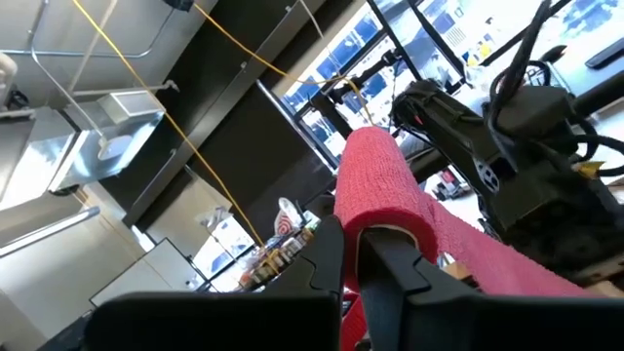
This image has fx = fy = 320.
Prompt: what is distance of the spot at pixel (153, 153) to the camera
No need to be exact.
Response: Its depth is about 428 cm.

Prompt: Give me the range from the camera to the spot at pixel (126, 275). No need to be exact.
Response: 423 cm, roughly.

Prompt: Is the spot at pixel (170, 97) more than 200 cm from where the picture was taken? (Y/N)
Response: Y

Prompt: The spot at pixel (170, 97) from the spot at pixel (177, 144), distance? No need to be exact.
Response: My estimate is 61 cm.

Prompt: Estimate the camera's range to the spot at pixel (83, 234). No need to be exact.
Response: Somewhere near 416 cm.

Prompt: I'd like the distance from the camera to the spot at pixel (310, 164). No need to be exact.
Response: That's 374 cm.

